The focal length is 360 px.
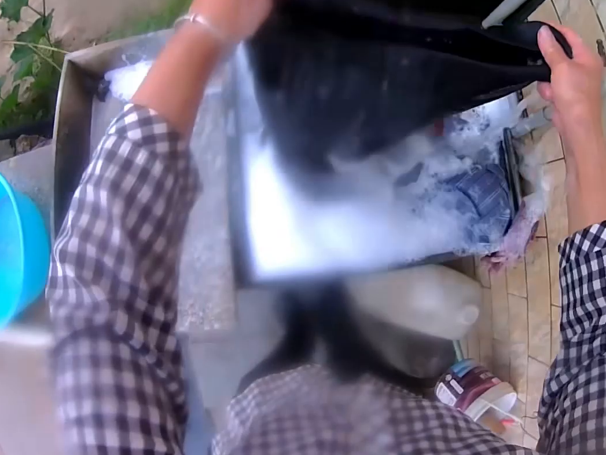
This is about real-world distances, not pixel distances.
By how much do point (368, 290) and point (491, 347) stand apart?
1.295 ft

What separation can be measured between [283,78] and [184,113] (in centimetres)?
18.2

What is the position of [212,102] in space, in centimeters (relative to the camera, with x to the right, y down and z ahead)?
(-19.0, -25.0, 68.2)

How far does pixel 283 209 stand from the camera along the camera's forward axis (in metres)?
0.62

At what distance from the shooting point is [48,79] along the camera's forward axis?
1458mm

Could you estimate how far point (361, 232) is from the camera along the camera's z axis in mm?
608

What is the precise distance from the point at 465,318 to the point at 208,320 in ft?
2.18

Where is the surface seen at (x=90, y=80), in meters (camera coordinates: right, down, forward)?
(-0.495, -0.314, 0.657)

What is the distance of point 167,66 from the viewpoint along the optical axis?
0.23 meters

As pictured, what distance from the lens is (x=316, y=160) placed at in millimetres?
611

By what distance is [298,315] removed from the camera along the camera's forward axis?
121.4 cm

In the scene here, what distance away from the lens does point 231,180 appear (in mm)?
632

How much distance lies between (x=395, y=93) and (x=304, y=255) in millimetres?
313

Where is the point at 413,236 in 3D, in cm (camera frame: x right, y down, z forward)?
(19.3, 1.8, 60.8)

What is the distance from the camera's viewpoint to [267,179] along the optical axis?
62.5 centimetres

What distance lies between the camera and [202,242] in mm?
595
